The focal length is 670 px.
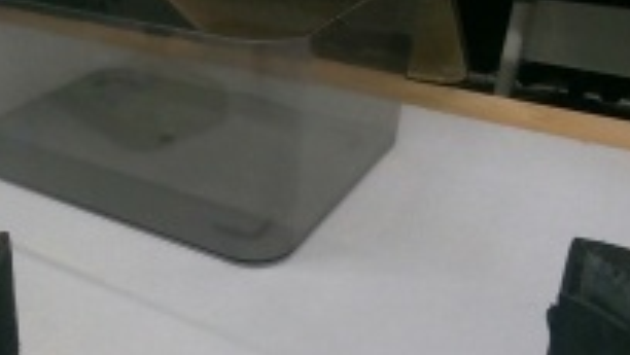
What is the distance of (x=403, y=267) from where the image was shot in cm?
29.2

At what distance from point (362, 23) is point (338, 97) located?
1.28 inches

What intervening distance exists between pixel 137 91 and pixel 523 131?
248 mm

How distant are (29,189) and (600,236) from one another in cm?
27.5

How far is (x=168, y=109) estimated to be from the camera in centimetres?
26.5

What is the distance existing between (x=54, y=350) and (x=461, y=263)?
0.17 m

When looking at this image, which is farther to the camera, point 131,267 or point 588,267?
point 131,267

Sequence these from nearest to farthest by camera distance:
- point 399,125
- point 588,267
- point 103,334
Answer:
point 588,267 < point 103,334 < point 399,125

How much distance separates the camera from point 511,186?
0.36 metres

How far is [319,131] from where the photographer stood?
280mm

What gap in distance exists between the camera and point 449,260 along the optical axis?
0.30 m

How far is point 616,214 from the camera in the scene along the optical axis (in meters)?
0.34

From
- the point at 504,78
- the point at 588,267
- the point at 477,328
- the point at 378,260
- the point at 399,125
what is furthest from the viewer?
the point at 504,78

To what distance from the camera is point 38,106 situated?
29.6cm

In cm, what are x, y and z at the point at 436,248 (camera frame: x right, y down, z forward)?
(5.3, 3.2, 30.6)

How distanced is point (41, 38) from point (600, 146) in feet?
1.02

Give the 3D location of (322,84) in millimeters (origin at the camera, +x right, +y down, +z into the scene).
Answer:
(2, -35, 268)

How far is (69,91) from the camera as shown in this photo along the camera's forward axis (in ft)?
0.93

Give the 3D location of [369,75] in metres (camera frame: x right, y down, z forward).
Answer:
(0.023, -0.046, 0.317)

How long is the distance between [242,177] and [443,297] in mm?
94

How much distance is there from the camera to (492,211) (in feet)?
1.11

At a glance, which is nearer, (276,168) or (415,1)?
(276,168)

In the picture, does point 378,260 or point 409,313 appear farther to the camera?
point 378,260
